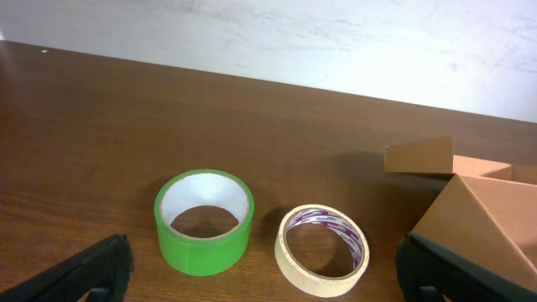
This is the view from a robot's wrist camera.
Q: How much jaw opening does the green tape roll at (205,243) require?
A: ~78 mm
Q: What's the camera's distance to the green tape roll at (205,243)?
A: ~216 mm
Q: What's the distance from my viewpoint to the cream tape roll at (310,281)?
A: ~234 mm
